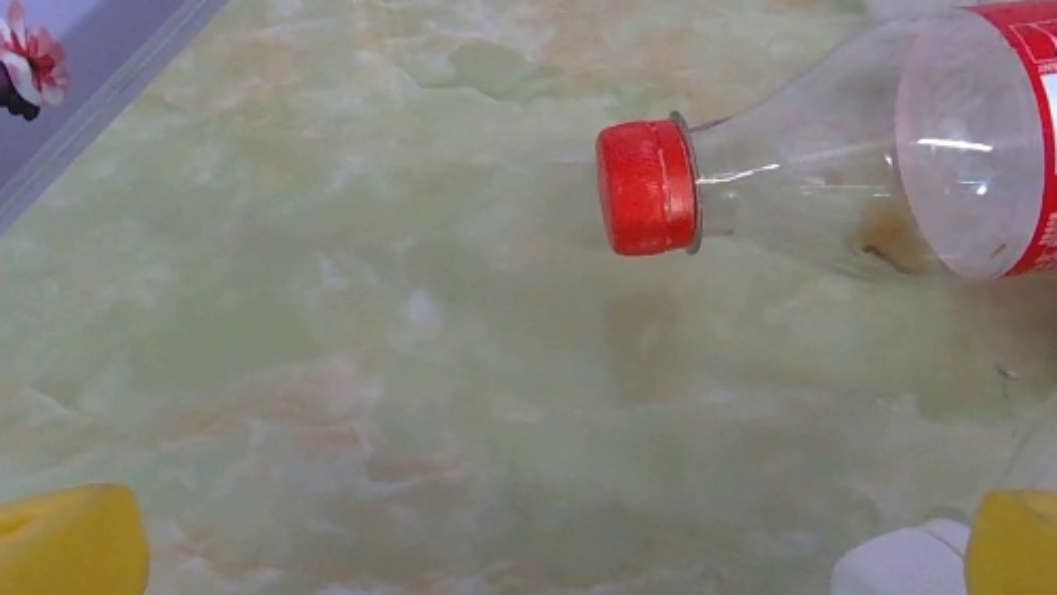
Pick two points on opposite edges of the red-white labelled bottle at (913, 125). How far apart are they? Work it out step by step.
True size ~ 5.9 cm
Opposite edges: (901, 22), (932, 274)
Size in the image = sqrt((932 - 901)**2 + (274 - 22)**2) = 254 px
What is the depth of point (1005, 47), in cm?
16.7
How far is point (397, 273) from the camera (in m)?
0.218
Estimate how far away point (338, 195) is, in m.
0.240
